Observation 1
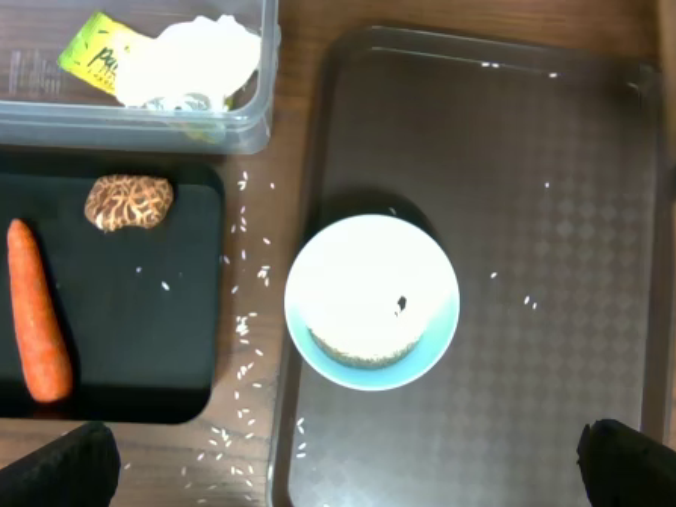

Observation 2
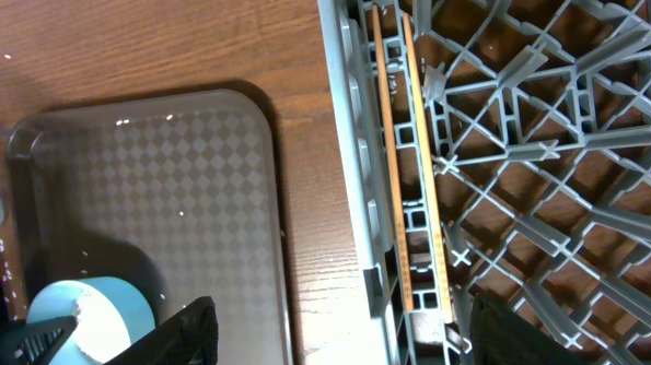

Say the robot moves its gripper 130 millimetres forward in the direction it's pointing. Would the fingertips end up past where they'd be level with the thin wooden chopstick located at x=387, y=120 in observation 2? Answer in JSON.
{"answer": false}
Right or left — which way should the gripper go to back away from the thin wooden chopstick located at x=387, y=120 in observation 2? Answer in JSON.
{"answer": "left"}
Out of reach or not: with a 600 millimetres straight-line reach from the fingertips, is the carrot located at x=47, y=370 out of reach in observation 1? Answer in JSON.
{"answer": false}
